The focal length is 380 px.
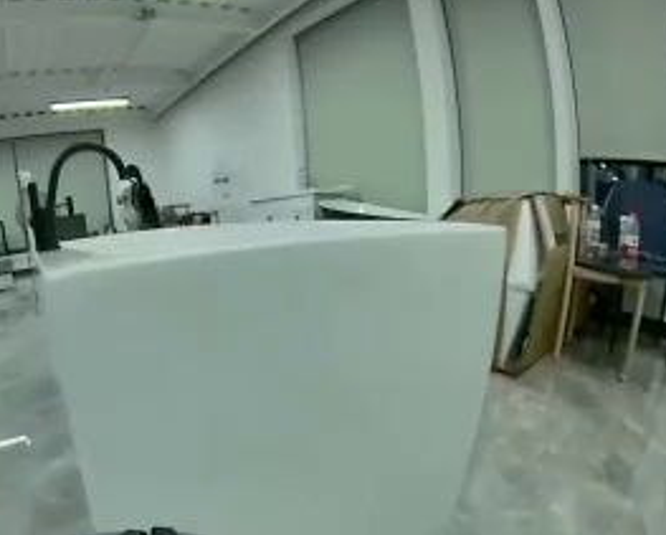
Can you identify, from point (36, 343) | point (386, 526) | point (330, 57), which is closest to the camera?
point (386, 526)

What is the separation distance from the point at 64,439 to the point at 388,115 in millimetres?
3609

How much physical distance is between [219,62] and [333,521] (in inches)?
216.87

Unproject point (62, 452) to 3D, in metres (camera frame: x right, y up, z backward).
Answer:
(-0.708, -0.506, -0.779)

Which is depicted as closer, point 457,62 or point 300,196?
point 457,62

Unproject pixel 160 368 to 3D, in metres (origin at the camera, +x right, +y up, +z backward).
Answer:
(-0.141, -0.085, -0.294)

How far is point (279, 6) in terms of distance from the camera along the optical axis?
12.870 feet

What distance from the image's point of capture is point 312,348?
1.344ft

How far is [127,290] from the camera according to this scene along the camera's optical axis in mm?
271

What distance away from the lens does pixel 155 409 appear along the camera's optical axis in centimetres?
29.3

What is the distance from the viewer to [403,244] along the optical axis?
1.641 feet

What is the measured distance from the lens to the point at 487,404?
133.8cm

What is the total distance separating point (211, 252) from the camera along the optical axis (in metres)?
0.322

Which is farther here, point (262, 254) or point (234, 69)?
point (234, 69)

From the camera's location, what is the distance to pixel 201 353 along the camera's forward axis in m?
0.319

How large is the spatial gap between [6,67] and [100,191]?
2.207 m

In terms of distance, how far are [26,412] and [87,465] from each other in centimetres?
113.0

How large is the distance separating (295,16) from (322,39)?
443 millimetres

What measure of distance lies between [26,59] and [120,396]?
17.473 ft

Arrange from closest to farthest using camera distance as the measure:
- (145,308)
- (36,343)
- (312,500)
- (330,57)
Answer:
(145,308) → (312,500) → (36,343) → (330,57)

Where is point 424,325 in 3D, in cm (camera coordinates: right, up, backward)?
(12.4, -7.5, -55.1)

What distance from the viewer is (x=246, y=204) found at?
502.1 cm

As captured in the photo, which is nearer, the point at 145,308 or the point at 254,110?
the point at 145,308
